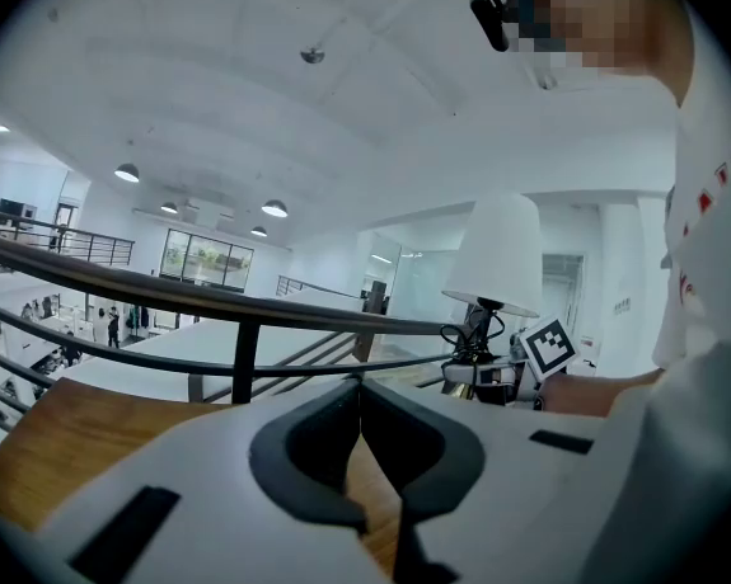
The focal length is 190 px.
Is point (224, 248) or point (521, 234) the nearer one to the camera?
point (521, 234)

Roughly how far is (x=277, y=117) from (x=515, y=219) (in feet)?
12.27

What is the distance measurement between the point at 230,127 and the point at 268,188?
6.845 feet

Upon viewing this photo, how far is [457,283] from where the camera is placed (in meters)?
0.27

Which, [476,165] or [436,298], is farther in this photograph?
[436,298]

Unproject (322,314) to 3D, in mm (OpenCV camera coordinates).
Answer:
(-140, 73, 611)

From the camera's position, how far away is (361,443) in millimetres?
407

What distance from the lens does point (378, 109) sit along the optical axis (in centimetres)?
203.3

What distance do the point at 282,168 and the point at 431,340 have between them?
4856 mm

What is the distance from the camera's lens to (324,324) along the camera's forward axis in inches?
24.50

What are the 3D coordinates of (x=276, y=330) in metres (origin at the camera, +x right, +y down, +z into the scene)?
(-0.917, 0.406, 1.853)

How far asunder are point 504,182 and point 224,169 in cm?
559.0

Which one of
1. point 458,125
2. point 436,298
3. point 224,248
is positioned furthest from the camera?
point 224,248

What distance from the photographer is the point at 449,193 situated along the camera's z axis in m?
1.76

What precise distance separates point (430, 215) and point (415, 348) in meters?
2.75

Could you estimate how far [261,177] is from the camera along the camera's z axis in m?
3.92

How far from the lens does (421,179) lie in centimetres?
206.3

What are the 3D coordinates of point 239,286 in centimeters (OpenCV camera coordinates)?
(-432.8, -18.6, 587.3)

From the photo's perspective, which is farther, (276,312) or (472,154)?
(472,154)

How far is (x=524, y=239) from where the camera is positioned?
22.8 centimetres

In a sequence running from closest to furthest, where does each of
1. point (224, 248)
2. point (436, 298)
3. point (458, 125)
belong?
point (458, 125)
point (436, 298)
point (224, 248)

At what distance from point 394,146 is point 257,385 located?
3.60 metres

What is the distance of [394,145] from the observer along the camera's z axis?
2.50m
